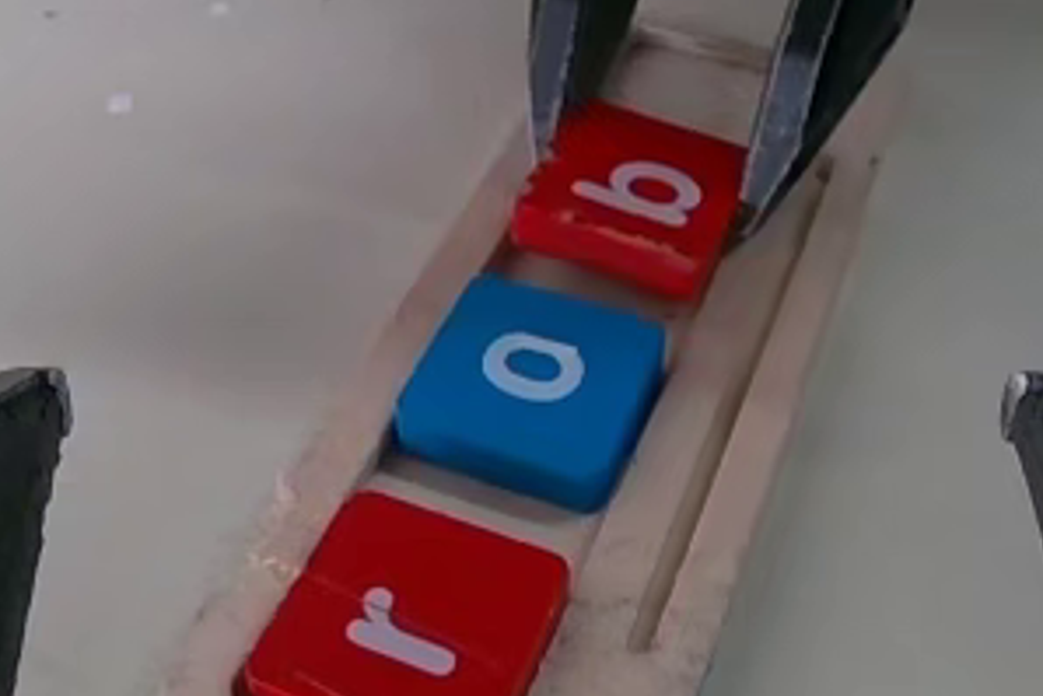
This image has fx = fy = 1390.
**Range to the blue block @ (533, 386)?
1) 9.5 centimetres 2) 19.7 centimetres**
2) 19.7 centimetres

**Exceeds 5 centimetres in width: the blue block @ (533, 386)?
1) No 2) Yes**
1) No

